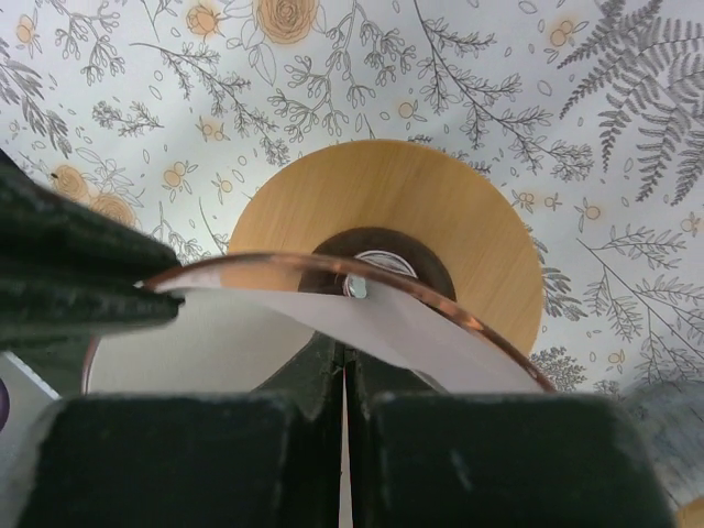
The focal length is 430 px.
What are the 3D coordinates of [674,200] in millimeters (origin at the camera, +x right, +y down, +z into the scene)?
(199, -40, 261)

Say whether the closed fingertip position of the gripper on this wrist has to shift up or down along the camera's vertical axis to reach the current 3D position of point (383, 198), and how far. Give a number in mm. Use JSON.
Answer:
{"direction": "up", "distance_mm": 38}

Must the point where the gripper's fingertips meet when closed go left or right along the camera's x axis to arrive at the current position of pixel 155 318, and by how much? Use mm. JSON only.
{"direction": "left", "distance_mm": 31}

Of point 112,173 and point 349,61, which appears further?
point 112,173

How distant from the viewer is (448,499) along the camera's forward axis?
30mm

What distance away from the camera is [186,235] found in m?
0.327

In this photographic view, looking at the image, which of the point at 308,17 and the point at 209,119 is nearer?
the point at 308,17

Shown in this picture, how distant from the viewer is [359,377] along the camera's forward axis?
8.4 cm

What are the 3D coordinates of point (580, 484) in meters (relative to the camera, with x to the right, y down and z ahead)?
(0.016, 0.015, 0.030)

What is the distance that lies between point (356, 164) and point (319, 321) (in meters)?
0.057

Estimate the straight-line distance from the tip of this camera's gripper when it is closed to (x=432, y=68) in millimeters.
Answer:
184

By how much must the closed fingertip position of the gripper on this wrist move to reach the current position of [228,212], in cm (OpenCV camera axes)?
(-8.7, -5.6, 16.5)

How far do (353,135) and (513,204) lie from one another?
0.370ft

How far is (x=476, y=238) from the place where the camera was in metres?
0.136

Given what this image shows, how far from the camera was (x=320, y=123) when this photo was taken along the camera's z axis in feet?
0.928

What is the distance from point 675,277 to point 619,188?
0.071 m

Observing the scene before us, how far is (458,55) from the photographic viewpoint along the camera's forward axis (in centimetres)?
25.6

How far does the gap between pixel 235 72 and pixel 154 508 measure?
297 millimetres

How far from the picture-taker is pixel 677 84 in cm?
24.2

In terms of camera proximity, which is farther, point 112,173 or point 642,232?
point 112,173

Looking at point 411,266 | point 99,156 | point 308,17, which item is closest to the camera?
point 411,266

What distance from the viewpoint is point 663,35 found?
9.28 inches

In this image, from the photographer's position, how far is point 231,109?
0.290 metres

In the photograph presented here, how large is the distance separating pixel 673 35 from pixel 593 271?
5.50 inches

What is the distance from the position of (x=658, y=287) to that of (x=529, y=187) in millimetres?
109

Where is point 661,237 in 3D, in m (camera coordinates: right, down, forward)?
(0.197, -0.018, 0.269)

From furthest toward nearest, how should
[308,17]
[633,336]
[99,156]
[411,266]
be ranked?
[99,156]
[633,336]
[308,17]
[411,266]
